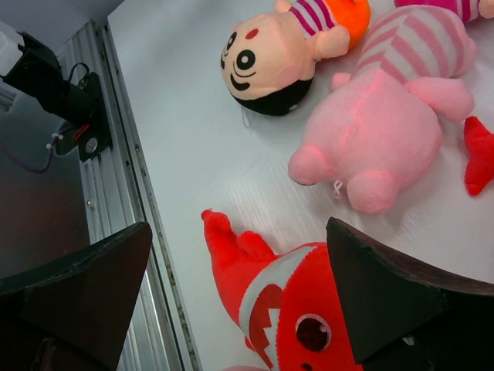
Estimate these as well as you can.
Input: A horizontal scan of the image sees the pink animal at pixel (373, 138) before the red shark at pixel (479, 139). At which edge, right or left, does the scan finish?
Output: right
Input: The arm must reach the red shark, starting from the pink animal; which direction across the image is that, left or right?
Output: right
